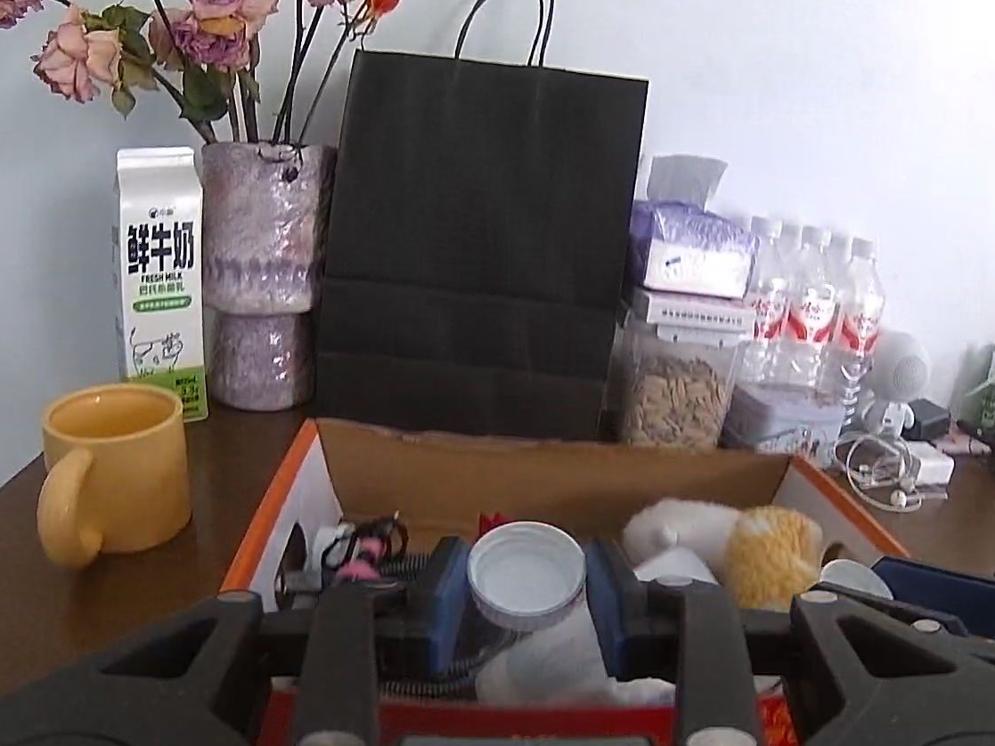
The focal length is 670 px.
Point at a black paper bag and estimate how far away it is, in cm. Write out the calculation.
Position in the image: (480, 207)
Opposite edges: (330, 223), (623, 262)
Apparent size = √((623 − 330)² + (262 − 223)²) = 296 px
Physical size ≈ 24.7 cm
Depth = focal length × physical size / apparent size = 670 × 24.7 / 296 = 55.9 cm
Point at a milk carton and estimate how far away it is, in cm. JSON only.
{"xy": [159, 183], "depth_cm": 45.5}
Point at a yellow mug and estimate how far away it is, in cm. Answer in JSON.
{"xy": [114, 444], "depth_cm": 31.3}
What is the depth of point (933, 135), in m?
0.637
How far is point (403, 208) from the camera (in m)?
0.531
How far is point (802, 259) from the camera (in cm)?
64.9
